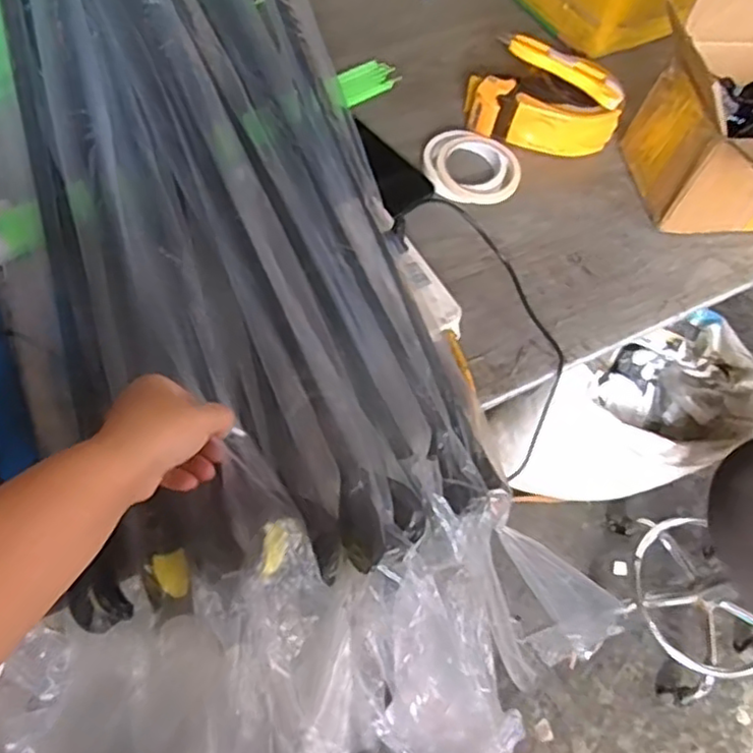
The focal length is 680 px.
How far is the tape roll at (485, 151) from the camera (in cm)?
75.6
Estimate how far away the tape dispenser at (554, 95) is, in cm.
79.3
